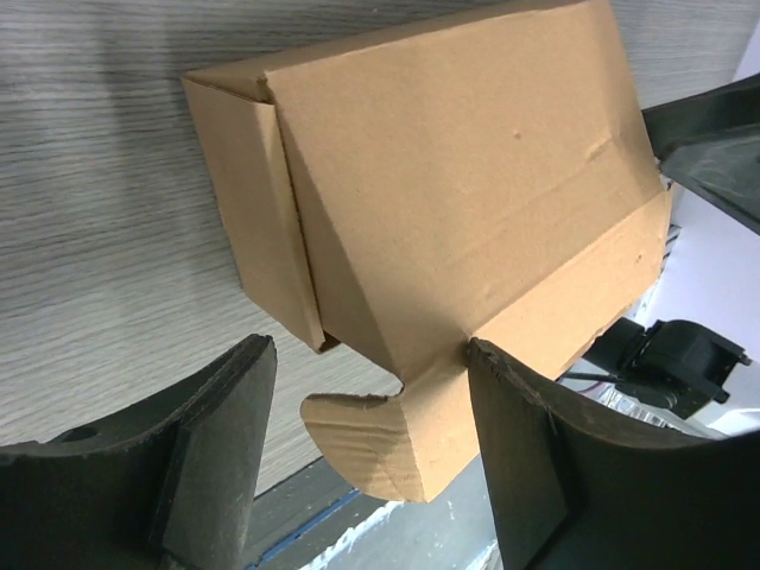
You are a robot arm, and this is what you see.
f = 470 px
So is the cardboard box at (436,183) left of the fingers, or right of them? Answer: right
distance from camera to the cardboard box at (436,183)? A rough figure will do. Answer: roughly 15 centimeters
